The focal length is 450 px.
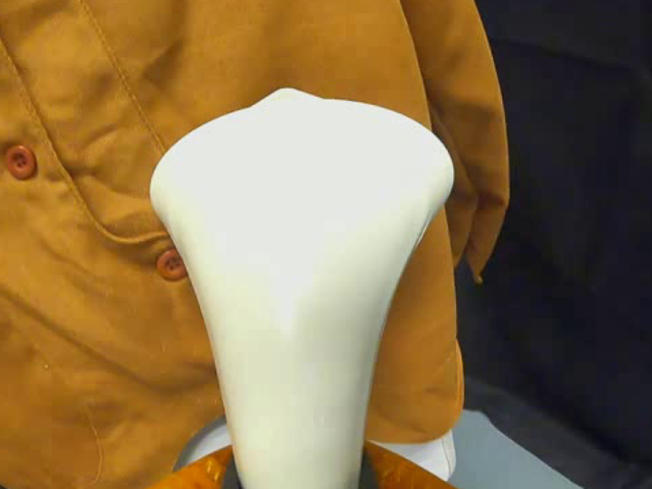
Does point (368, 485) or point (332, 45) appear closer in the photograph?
point (368, 485)

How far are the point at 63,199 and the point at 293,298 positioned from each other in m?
0.117

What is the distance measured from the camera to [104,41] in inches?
5.53

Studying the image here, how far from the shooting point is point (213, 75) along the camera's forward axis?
0.537 feet

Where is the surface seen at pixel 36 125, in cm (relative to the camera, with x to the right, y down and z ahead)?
(-11.3, -5.5, 14.4)

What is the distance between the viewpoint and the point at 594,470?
703mm

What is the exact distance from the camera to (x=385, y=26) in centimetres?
17.6

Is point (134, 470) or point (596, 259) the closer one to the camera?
point (134, 470)

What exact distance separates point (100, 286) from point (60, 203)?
0.046 meters

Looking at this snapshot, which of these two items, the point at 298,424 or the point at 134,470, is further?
the point at 134,470

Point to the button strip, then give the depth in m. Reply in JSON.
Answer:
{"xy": [21, 161], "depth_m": 0.147}

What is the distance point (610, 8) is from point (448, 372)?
0.529m

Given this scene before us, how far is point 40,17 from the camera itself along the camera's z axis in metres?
0.125

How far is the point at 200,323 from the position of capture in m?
0.206

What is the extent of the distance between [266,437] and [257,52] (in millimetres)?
160

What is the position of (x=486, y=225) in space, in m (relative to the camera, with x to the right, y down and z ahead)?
(0.125, -0.018, 0.332)

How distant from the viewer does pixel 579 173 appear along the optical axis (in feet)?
1.819

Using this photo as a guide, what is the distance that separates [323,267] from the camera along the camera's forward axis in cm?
11.5
